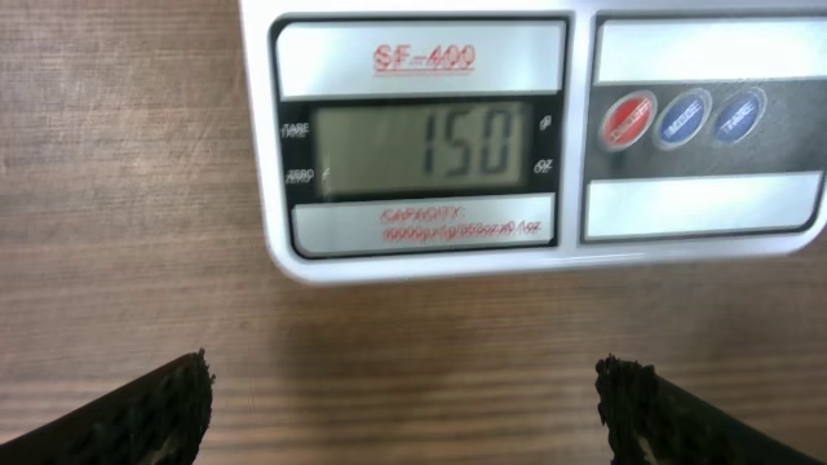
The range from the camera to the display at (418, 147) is 10.0 centimetres.
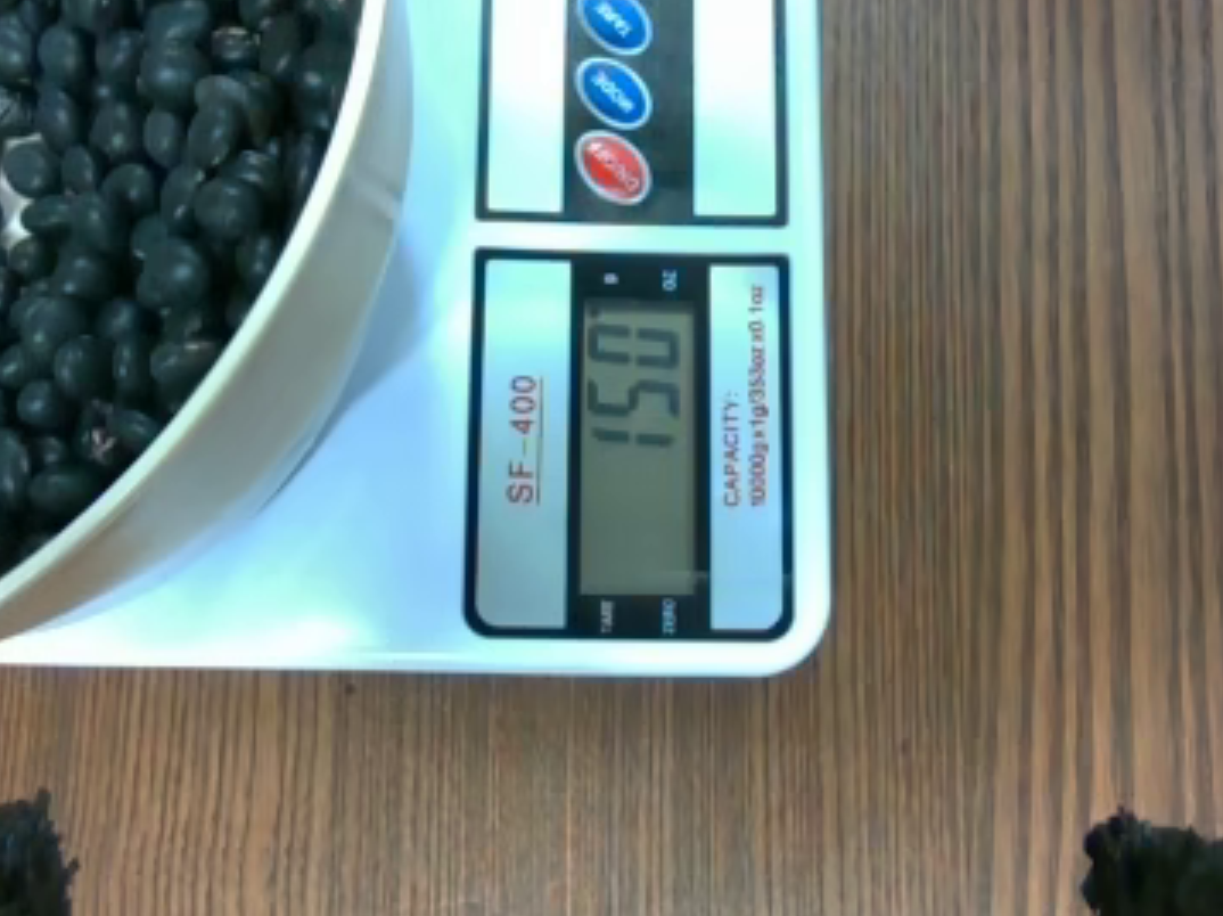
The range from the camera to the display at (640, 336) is 19.5 centimetres.
